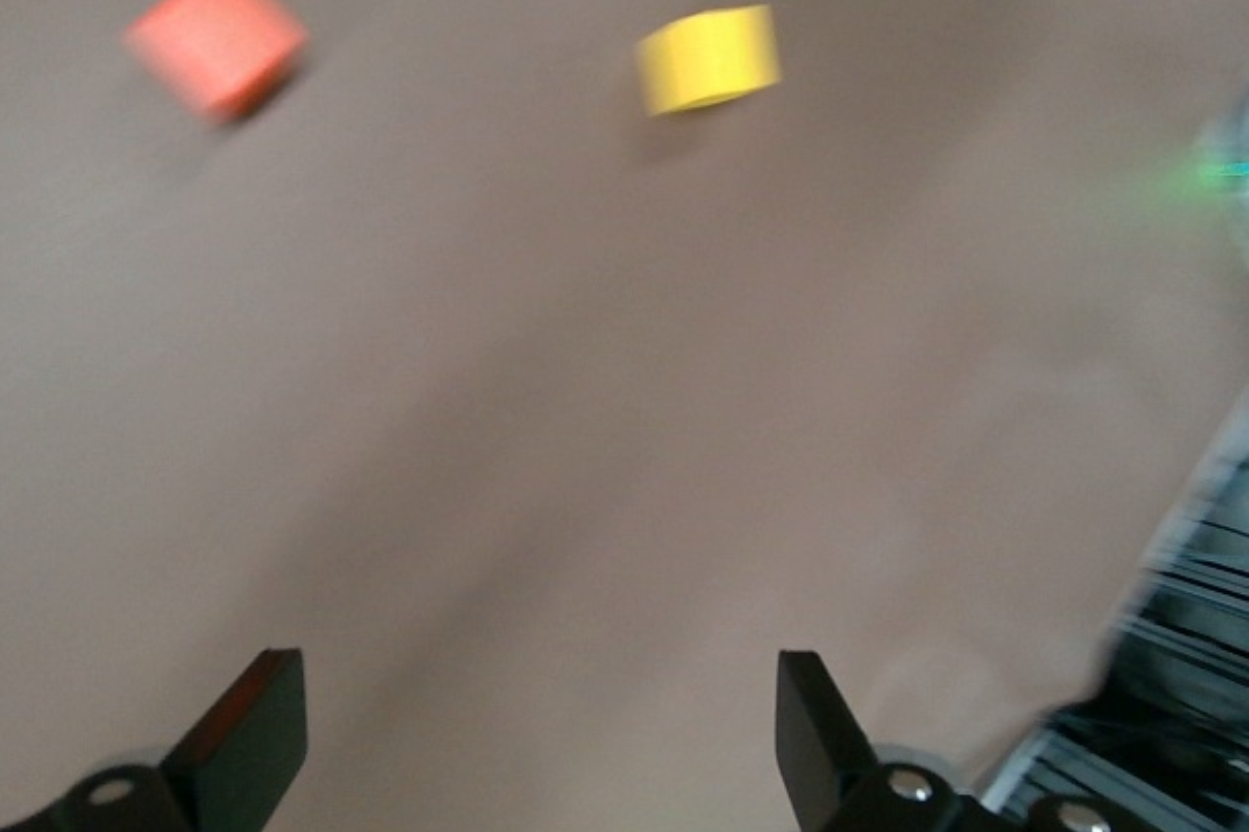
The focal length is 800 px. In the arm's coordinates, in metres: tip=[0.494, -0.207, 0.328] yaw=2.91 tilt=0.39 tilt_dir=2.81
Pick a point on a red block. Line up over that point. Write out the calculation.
Red block: at (223, 44)
Spot straight below the gripper: (362, 404)
Offset right in the picture: about -0.062 m
Offset up in the picture: about 0.194 m
Picture right, in the arm's axes = (cos(yaw), sin(yaw)) = (cos(2.91), sin(2.91)) = (-0.973, 0.230)
Picture up, in the arm's axes = (-sin(yaw), cos(yaw)) = (-0.230, -0.973)
Move = offset right * picture right + offset up * picture up = -0.062 * (-0.973, 0.230) + 0.194 * (-0.230, -0.973) = (0.016, -0.203) m
New position = tip + move = (0.494, -0.207) + (0.016, -0.203) = (0.510, -0.410) m
Length of the move = sqrt(0.016^2 + (-0.203)^2) = 0.204 m
Lined up before moving (within 0.02 m)? 0.204 >= 0.02, so no
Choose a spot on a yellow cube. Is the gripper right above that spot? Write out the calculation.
Yellow cube: at (709, 56)
Spot straight below the gripper: (362, 404)
Offset right in the picture: about 0.214 m
Offset up in the picture: about 0.208 m
Picture right, in the arm's axes = (cos(yaw), sin(yaw)) = (cos(2.91), sin(2.91)) = (-0.973, 0.230)
Picture up, in the arm's axes = (-sin(yaw), cos(yaw)) = (-0.230, -0.973)
Move = offset right * picture right + offset up * picture up = 0.214 * (-0.973, 0.230) + 0.208 * (-0.230, -0.973) = (-0.256, -0.153) m
New position = tip + move = (0.494, -0.207) + (-0.256, -0.153) = (0.238, -0.360) m
Length of the move = sqrt((-0.256)^2 + (-0.153)^2) = 0.298 m
Lined up (within 0.02 m)? 0.298 >= 0.02, so no
